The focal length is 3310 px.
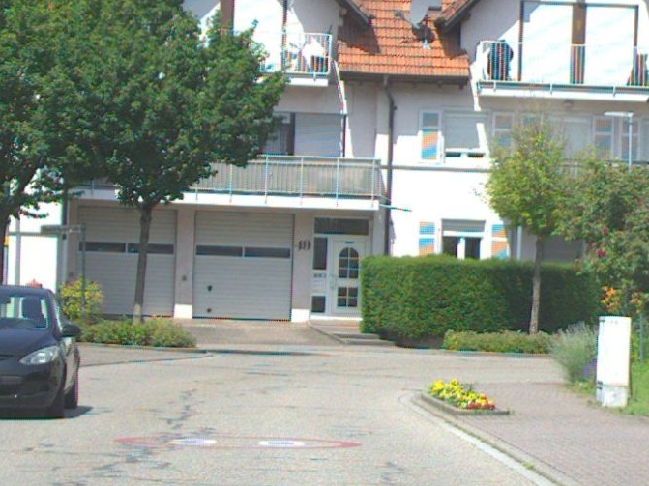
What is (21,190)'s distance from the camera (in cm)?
6723

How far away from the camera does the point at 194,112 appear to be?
64019 mm

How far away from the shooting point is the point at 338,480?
25.6m

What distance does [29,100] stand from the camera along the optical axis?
6574 cm

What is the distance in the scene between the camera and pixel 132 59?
6388cm

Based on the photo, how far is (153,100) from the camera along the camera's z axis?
63.8 metres

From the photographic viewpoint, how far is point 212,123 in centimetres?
6409

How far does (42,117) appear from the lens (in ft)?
216

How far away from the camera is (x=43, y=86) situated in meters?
66.2

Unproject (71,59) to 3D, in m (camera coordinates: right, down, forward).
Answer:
(-5.08, -3.66, 66.62)
